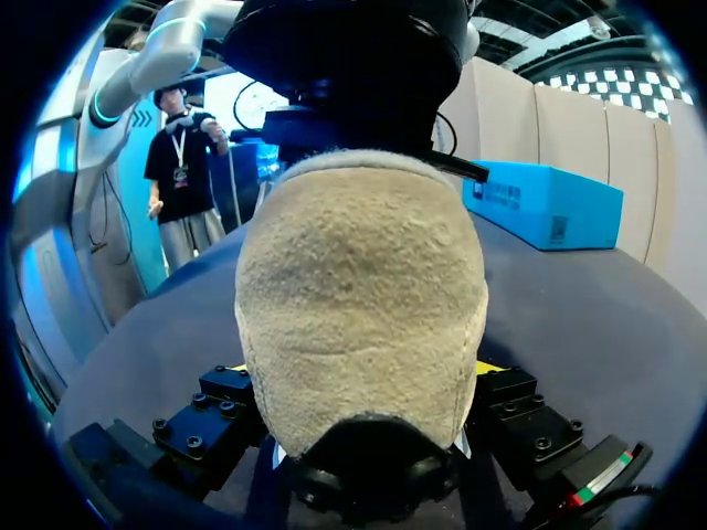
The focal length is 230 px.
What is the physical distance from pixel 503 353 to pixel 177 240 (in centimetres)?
140.5

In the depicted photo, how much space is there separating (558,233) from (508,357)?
0.298 metres

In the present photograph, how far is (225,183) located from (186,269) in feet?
5.391

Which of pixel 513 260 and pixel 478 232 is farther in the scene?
pixel 478 232

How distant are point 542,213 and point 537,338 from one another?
0.252 m

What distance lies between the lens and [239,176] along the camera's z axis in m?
1.618

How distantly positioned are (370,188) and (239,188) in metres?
2.066

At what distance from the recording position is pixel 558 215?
0.282 metres

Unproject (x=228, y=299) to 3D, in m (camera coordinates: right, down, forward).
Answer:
(-0.162, 0.032, 0.230)

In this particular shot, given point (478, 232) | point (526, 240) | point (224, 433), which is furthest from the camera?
point (478, 232)

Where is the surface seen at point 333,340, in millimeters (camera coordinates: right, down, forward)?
(-8, 16, 52)

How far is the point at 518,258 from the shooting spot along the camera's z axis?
0.290 m

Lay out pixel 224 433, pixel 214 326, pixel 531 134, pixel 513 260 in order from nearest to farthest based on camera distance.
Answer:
pixel 224 433, pixel 214 326, pixel 513 260, pixel 531 134

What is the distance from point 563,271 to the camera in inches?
9.60

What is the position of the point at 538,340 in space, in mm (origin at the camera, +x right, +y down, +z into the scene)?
(137, 56, 146)

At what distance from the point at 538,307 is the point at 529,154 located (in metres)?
2.139

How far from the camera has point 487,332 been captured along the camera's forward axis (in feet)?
0.541

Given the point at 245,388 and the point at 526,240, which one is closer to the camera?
the point at 245,388

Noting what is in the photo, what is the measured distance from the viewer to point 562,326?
0.153 metres

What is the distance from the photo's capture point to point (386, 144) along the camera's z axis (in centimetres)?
9.5

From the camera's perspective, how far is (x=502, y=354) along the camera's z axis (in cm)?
14.2

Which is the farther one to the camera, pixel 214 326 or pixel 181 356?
pixel 214 326

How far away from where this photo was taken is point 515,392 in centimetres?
6.3
